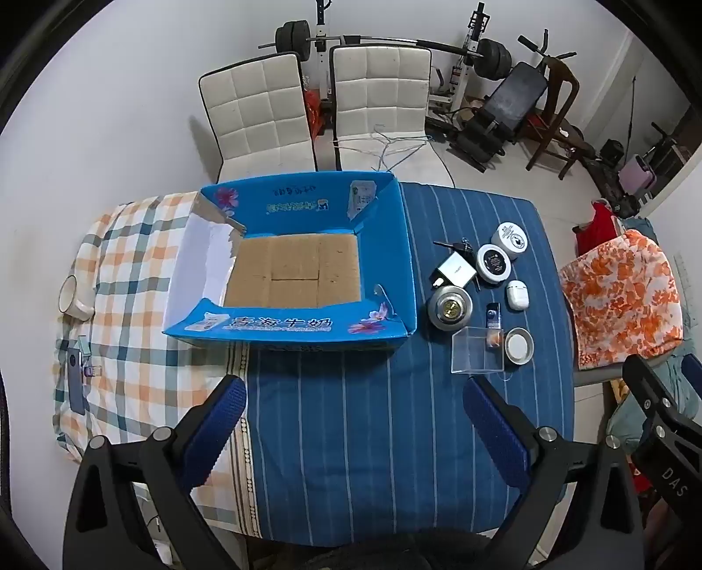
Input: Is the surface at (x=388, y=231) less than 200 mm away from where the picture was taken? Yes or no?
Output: no
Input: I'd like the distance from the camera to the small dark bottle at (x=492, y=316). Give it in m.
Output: 0.410 m
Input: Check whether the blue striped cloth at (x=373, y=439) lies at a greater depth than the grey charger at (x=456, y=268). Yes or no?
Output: no
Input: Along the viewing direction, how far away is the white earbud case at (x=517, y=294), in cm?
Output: 41.3 cm
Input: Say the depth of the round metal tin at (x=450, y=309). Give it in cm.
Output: 36.9 cm
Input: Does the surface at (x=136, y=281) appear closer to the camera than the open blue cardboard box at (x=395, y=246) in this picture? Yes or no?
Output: no
